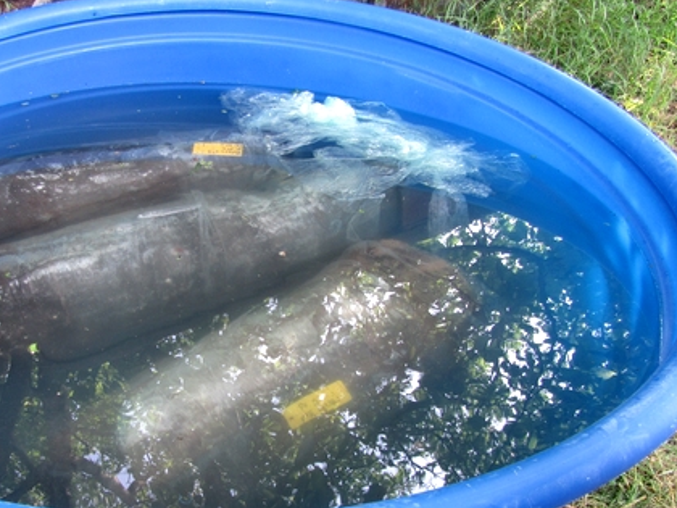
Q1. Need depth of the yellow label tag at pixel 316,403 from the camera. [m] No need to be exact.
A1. 1.4

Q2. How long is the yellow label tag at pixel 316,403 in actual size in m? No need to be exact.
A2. 0.1

